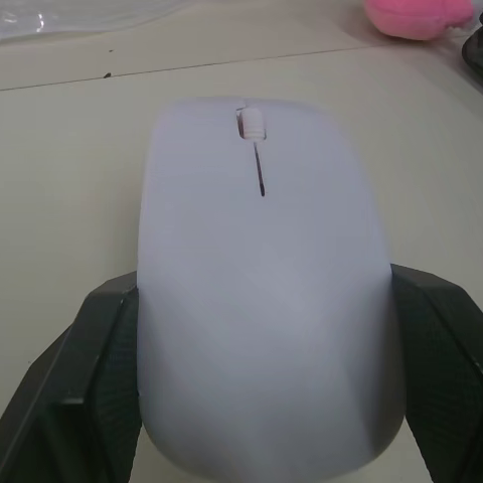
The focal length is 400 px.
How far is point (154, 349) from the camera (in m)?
0.078
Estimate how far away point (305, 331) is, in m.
0.077
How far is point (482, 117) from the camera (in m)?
0.259
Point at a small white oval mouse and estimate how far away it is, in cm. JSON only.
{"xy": [271, 381], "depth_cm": 7.4}
